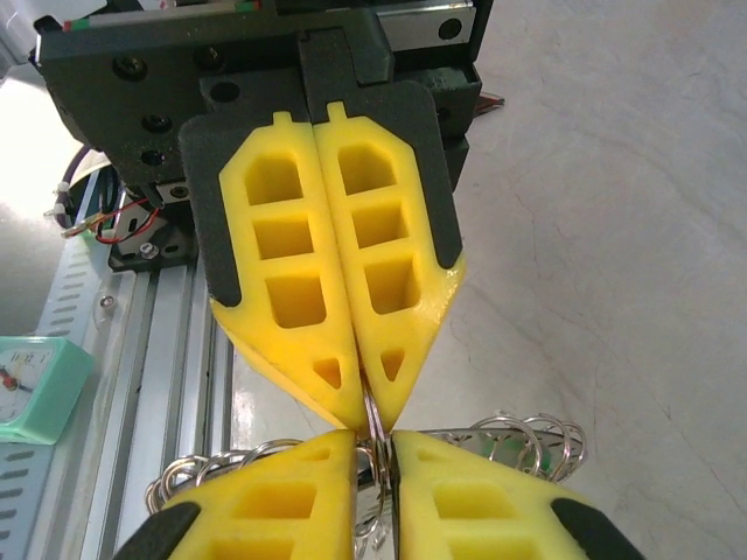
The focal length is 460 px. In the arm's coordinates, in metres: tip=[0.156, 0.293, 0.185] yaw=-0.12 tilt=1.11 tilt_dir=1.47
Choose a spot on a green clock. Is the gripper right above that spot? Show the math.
Green clock: pixel (35, 385)
Where the gripper would land: (395, 557)
Offset right in the image ~ -0.212 m
Offset up in the image ~ 0.089 m
Image right, in the arm's axes = (cos(yaw), sin(yaw)) = (cos(-0.12), sin(-0.12)) = (0.993, -0.120)
Image up, in the arm's axes = (-sin(yaw), cos(yaw)) = (0.120, 0.993)
Move = offset right * image right + offset up * image up = -0.212 * (0.993, -0.120) + 0.089 * (0.120, 0.993) = (-0.200, 0.114) m
New position = tip + move = (0.156, 0.293) + (-0.200, 0.114) = (-0.044, 0.407) m
Distance to move = sqrt((-0.200)**2 + 0.114**2) = 0.230 m
Lined up (within 0.02 m)? 0.230 >= 0.02, so no
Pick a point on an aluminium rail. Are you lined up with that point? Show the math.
Aluminium rail: pixel (139, 338)
Where the gripper would land: (395, 557)
Offset right in the image ~ -0.177 m
Offset up in the image ~ 0.137 m
Image right, in the arm's axes = (cos(yaw), sin(yaw)) = (cos(-0.12), sin(-0.12)) = (0.993, -0.120)
Image up, in the arm's axes = (-sin(yaw), cos(yaw)) = (0.120, 0.993)
Move = offset right * image right + offset up * image up = -0.177 * (0.993, -0.120) + 0.137 * (0.120, 0.993) = (-0.159, 0.157) m
New position = tip + move = (0.156, 0.293) + (-0.159, 0.157) = (-0.003, 0.450) m
Distance to move = sqrt((-0.159)**2 + 0.157**2) = 0.223 m
Lined up (within 0.02 m)? 0.223 >= 0.02, so no
